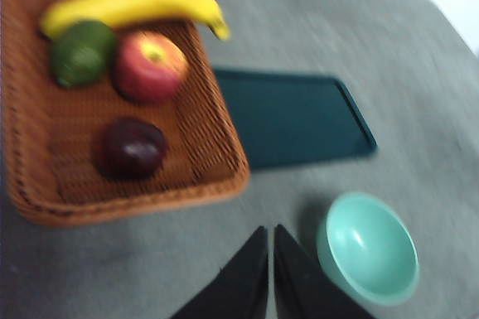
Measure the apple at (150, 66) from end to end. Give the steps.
Physical size ≈ 7.3 cm
Opposite edges: (140, 102), (159, 34)
Apparent size = √((159 - 140)² + (102 - 34)²) = 71 px
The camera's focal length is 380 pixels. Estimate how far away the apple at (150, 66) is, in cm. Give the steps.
Distance from the camera = focal length · physical size / apparent size = 380 · 7.3 / 71 = 39.1 cm
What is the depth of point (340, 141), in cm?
56.1
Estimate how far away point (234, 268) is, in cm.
9.3
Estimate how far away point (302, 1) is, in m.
0.744
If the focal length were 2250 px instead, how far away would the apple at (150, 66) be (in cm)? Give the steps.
Distance from the camera = focal length · physical size / apparent size = 2250 · 7.3 / 71 = 231.3 cm
